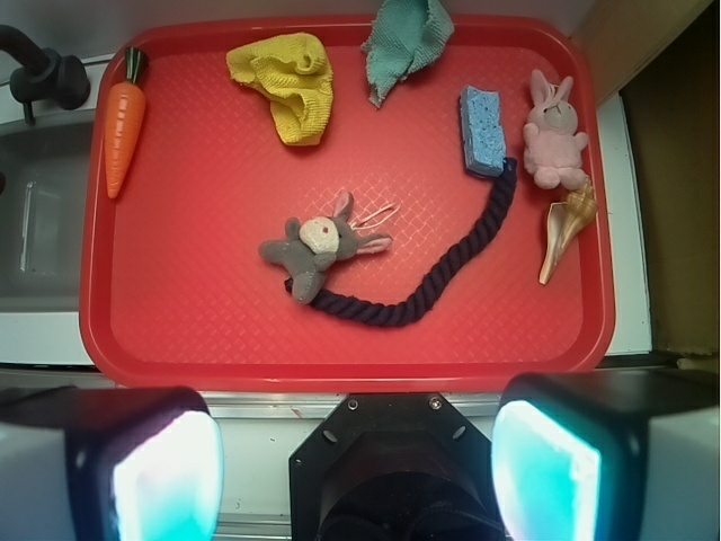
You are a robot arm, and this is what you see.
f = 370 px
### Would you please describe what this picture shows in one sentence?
A red tray holds a toy carrot, two cloths, a blue sponge, two plush toys, a dark rope and a seashell, with parts of a gripper visible at the bottom.

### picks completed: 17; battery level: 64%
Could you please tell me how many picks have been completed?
17 picks

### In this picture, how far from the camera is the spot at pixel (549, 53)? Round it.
About 31 centimetres

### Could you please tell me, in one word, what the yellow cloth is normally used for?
Cleaning

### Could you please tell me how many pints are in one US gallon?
8 pints

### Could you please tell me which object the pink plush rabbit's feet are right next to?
The pink plush rabbit's feet are right next to a seashell.

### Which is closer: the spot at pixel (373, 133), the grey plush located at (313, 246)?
The grey plush located at (313, 246)

